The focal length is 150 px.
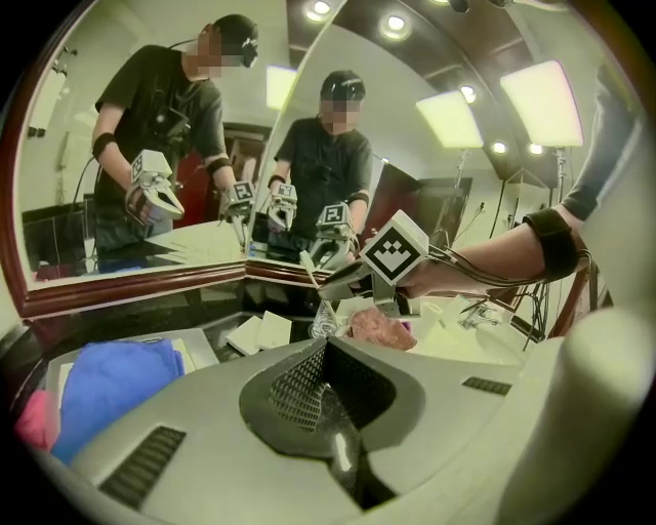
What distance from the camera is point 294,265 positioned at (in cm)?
32.1

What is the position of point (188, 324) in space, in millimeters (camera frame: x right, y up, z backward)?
(-243, -114, -211)

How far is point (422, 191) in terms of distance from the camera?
1.839 metres

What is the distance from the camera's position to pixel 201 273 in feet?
0.691

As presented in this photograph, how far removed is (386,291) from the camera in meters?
0.214

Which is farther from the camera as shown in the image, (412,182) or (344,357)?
(412,182)

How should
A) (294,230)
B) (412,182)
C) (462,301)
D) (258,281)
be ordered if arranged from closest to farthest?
(258,281) → (462,301) → (294,230) → (412,182)

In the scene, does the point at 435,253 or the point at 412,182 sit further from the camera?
the point at 412,182

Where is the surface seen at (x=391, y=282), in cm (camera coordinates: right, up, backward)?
(9.0, -2.9, -19.7)

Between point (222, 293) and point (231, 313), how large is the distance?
0.061m

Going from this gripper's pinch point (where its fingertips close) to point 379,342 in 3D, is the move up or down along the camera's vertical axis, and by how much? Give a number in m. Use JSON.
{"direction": "down", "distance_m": 0.140}

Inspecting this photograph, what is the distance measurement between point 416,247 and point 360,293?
0.116 metres

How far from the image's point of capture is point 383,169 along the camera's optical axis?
5.607 feet

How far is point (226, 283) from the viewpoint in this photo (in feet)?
0.850

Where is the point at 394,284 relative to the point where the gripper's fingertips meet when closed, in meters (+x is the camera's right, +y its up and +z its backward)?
(0.092, 0.019, -0.099)

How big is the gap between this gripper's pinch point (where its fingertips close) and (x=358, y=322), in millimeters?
295

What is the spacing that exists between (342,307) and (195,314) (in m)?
0.330

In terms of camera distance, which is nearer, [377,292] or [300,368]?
[300,368]

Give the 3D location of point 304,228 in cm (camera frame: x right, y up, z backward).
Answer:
(-11.6, 19.7, -91.3)

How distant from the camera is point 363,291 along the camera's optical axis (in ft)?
0.805

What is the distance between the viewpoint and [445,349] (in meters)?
0.379

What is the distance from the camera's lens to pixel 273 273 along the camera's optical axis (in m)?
0.307

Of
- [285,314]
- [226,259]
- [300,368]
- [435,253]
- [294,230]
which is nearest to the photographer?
[300,368]

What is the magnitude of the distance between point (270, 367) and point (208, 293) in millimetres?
250

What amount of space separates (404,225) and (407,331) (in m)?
0.296

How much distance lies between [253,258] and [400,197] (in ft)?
6.907

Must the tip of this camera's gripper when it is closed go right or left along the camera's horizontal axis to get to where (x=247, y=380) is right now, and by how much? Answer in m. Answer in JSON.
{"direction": "left", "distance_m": 0.038}
